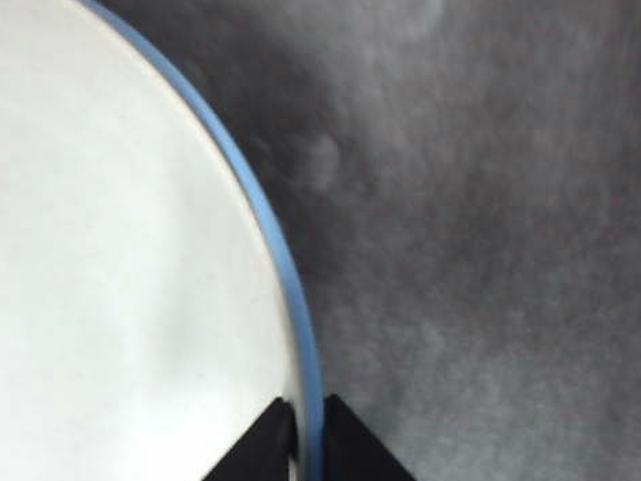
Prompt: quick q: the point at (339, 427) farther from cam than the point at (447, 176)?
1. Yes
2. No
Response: 2.

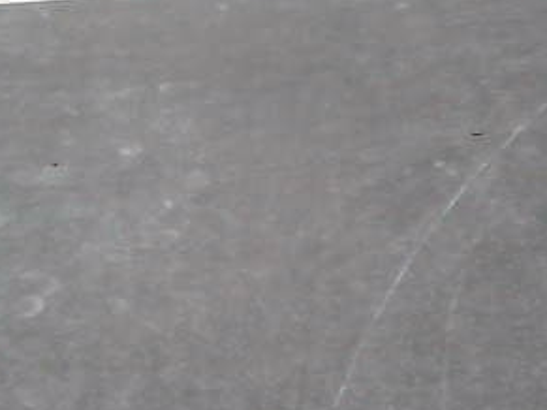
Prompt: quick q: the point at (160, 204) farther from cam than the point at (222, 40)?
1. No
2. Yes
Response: 1.

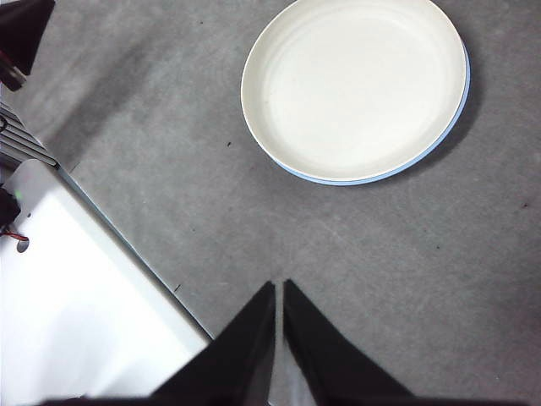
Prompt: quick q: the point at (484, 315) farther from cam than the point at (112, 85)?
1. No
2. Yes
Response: 1.

